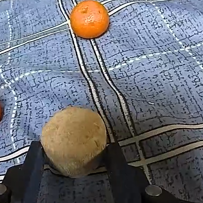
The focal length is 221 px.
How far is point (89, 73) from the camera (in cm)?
17.1
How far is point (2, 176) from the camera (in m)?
0.14
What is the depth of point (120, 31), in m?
0.20
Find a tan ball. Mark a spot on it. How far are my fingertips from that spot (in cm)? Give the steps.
Where the fingertips would meet: pixel (74, 150), depth ≈ 12.9 cm
Tan ball: pixel (73, 139), depth ≈ 10.9 cm
Forward = object depth − fingertip depth = 10.9 − 12.9 = -2.0 cm
Right of the fingertips ≈ -0.1 cm
Down from the fingertips ≈ -1.2 cm
Total distance = √(forward² + right² + down²) = √((-2.0)² + (-0.1)² + (-1.2)²) = 2.3 cm
